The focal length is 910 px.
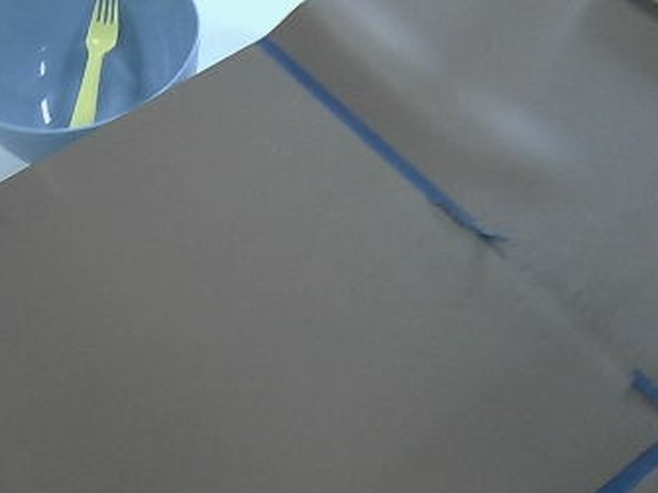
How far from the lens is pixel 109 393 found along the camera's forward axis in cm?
51.2

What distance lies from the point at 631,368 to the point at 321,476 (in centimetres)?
18.5

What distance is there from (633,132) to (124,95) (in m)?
0.397

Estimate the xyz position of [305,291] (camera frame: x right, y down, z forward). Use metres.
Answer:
(-0.014, 0.027, 0.552)

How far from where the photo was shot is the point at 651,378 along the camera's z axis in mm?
515

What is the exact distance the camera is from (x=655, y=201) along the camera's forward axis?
59.0cm

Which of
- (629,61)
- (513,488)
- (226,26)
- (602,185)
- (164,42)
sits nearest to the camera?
(513,488)

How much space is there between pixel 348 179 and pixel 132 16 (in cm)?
27.9

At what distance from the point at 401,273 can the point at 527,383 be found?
0.101m

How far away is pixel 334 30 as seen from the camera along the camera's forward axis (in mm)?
688

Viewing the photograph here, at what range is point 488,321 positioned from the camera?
0.538 meters

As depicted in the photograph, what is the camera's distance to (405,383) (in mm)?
513

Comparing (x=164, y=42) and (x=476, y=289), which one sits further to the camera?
(x=164, y=42)

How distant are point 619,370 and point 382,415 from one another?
135mm

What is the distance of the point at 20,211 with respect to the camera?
0.593 m

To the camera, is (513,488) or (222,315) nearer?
(513,488)

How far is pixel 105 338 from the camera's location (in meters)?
0.534

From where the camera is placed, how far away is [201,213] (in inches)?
23.24

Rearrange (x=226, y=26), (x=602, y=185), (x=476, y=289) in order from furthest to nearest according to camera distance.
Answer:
1. (x=226, y=26)
2. (x=602, y=185)
3. (x=476, y=289)

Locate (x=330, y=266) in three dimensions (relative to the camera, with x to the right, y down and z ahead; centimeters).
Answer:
(0.1, 1.2, 56.3)

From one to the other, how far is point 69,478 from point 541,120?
0.383 m

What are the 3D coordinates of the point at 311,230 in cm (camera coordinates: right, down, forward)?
(-1.1, -1.0, 58.0)

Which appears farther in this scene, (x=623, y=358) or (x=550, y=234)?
(x=550, y=234)
